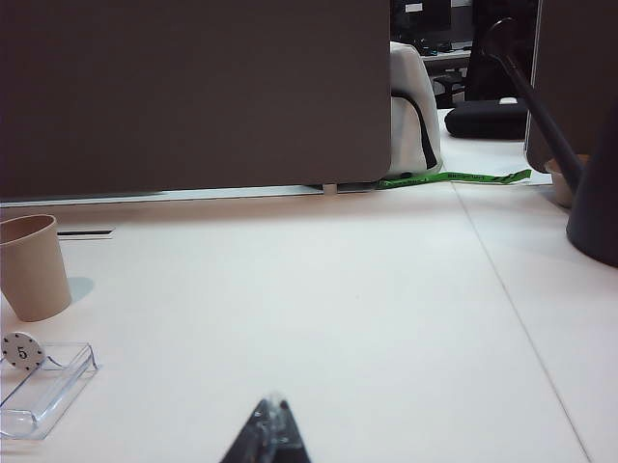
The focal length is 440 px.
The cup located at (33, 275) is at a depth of 17.2 inches.
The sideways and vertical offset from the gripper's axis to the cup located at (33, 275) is 10.8 inches to the left and 7.3 inches down.
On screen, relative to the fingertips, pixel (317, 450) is lower.
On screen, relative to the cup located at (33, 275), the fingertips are lower.
